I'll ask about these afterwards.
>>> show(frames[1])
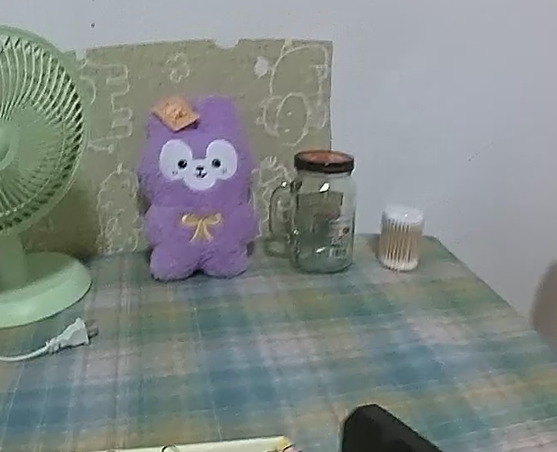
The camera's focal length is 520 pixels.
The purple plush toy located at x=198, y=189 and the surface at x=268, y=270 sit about 0.14 m from each other.
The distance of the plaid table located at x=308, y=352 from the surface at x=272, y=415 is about 0.10 m.
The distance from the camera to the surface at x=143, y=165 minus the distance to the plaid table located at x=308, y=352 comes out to 0.13 m.
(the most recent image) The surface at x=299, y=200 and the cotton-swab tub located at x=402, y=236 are 0.14 m apart.
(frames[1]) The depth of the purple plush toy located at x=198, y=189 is 0.60 m.
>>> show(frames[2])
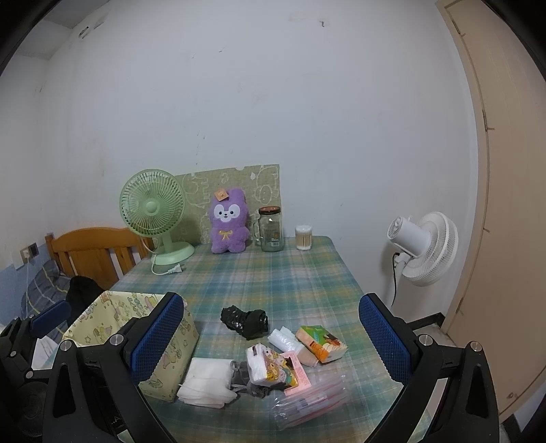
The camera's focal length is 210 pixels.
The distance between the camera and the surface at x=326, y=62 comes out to 0.57 m.
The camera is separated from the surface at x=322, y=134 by 0.68 m.
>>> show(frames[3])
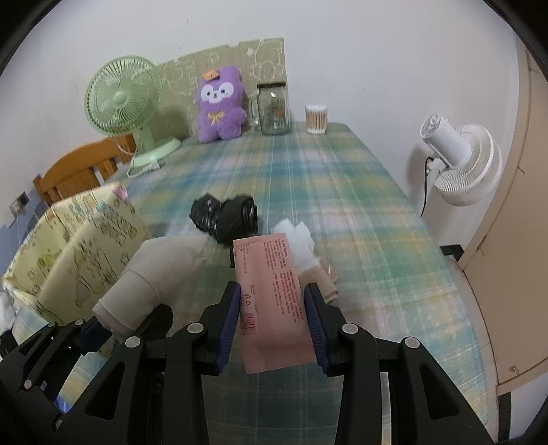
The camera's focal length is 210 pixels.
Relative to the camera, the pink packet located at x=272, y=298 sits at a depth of 0.12 m.
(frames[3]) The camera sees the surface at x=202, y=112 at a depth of 0.47 m.
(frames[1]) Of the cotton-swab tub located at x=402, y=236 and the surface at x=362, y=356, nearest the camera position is the surface at x=362, y=356.
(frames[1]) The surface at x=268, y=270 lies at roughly 0.65 m from the camera.
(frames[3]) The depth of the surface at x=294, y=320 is 0.11 m.
